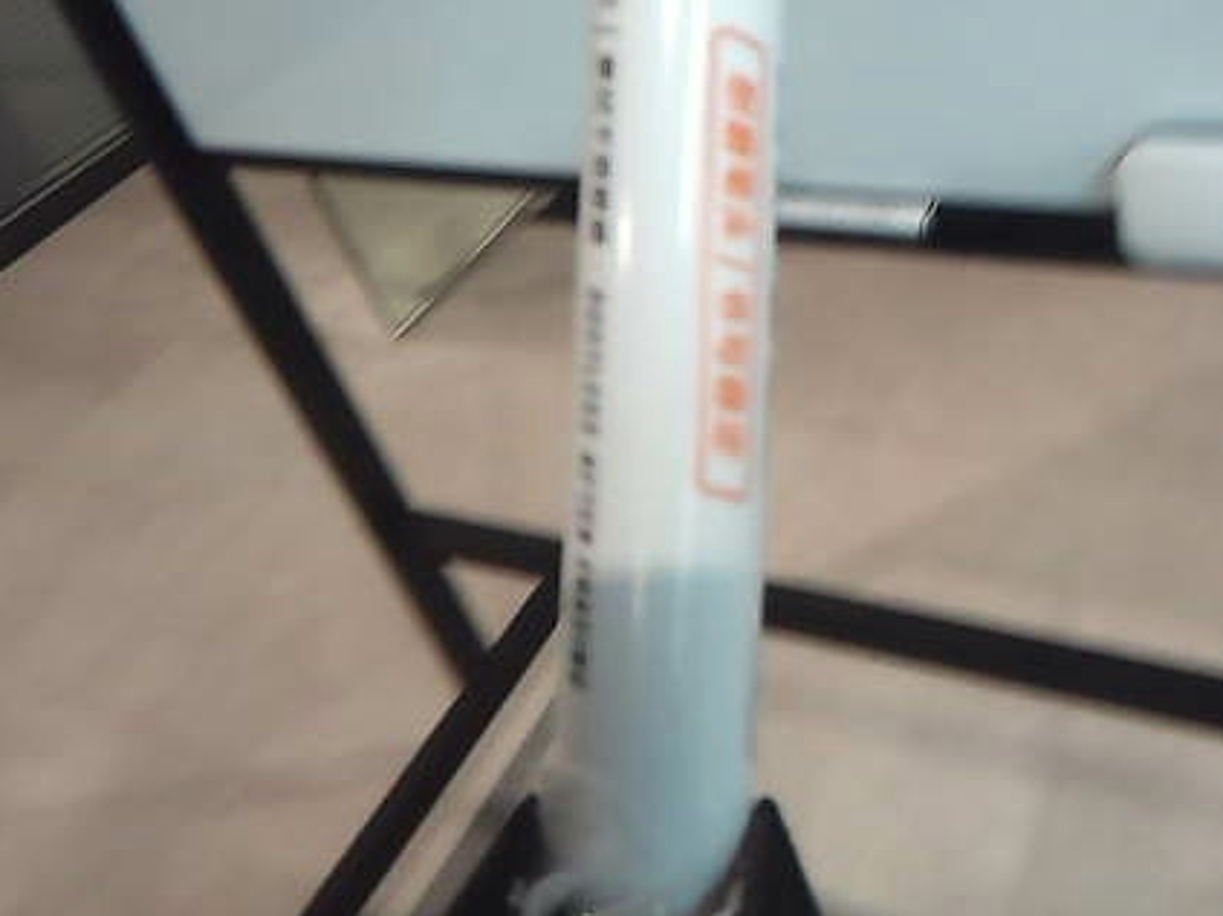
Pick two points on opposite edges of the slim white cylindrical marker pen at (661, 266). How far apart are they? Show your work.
Actual size ≈ 1.3 cm
Edges: (579, 262), (770, 273)
Apparent size = √((770 - 579)² + (273 - 262)²) = 191 px
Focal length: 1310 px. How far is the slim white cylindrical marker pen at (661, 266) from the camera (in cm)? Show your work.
Distance = focal length · actual size / apparent size = 1310 · 1.3 / 191 = 8.9 cm
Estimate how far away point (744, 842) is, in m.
0.09
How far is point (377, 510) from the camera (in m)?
1.11
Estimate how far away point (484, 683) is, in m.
1.26
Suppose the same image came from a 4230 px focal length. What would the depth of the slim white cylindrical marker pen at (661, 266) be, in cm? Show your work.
Distance = focal length · actual size / apparent size = 4230 · 1.3 / 191 = 28.8 cm
